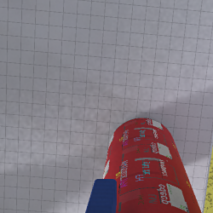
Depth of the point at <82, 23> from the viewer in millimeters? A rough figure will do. 227
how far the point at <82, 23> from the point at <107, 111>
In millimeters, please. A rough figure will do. 72
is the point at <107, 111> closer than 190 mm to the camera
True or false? false
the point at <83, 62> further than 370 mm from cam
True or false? false
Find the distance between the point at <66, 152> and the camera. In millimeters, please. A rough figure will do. 255
